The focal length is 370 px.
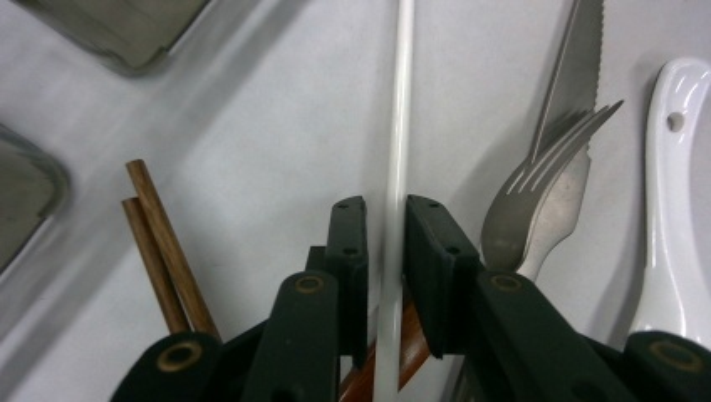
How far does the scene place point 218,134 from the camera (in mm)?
112

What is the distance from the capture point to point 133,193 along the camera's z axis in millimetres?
109

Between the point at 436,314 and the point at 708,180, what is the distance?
0.124 metres

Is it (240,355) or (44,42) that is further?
(44,42)

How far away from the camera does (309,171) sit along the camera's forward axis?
0.115m

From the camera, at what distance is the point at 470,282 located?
0.071 metres

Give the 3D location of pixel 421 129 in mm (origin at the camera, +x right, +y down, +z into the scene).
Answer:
(22, -23, 119)

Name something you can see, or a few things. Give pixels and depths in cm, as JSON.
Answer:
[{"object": "white spoon", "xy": [671, 226], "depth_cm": 11.9}, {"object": "white chopstick", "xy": [401, 108], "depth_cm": 11.6}, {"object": "fork", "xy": [537, 193], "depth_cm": 10.6}, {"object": "knife", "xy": [576, 76], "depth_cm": 12.0}]

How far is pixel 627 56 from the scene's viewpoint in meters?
0.126

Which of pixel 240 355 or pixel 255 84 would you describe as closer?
pixel 240 355

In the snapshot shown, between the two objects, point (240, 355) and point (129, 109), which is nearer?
point (240, 355)

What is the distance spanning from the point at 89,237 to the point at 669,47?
202 millimetres

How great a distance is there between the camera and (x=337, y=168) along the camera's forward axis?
0.115 m

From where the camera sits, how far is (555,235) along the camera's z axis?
0.389ft

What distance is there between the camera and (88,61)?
109 millimetres

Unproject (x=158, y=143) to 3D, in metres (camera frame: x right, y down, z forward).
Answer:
(-0.060, -0.018, 0.110)

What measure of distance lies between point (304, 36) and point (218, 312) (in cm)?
9.1

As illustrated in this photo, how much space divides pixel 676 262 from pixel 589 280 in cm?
2.7
